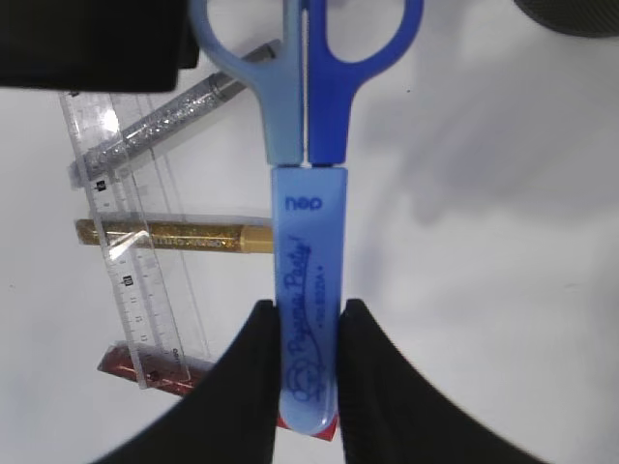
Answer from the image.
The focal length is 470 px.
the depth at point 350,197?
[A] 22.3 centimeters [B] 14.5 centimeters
A

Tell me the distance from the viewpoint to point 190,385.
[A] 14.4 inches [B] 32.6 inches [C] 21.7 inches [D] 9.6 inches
D

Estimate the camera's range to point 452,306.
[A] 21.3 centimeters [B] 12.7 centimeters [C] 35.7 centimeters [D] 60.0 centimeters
A

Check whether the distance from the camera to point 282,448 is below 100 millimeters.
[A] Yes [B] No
B

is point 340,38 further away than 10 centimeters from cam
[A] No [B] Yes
B

